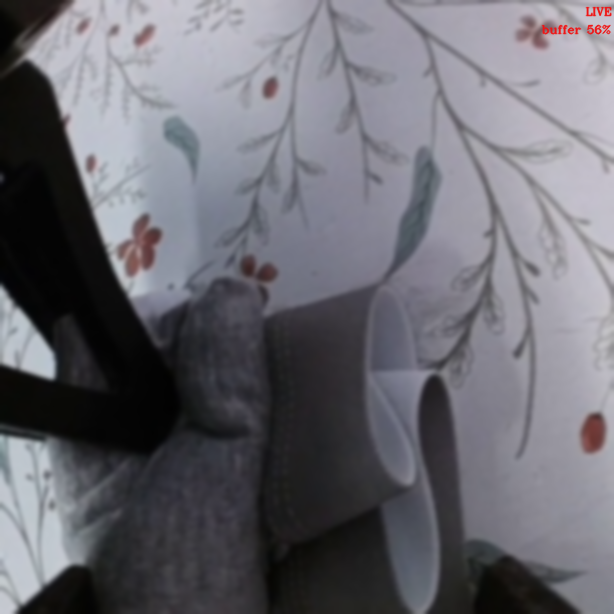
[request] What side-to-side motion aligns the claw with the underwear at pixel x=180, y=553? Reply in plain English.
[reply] Maybe 0.019 m to the left.
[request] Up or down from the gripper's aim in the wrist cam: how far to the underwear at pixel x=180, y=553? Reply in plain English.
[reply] Looks like 0.016 m up.
